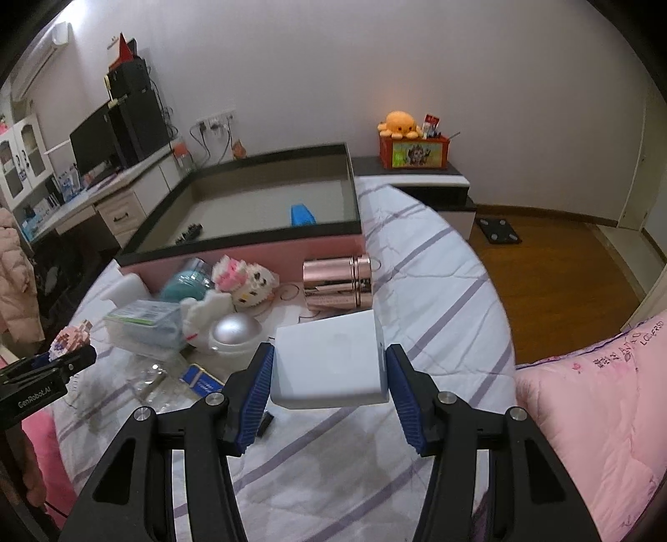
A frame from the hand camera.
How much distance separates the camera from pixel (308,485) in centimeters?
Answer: around 12.0 cm
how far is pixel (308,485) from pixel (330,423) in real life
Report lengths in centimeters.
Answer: around 4.5 cm
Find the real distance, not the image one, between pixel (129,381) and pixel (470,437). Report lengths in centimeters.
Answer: around 26.3 cm
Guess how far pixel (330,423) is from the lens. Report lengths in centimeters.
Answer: around 14.8 cm
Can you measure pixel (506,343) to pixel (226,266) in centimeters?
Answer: around 23.6 cm
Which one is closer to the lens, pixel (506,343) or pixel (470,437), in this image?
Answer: pixel (470,437)
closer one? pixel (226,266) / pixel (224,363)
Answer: pixel (224,363)
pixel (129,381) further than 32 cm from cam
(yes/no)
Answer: no
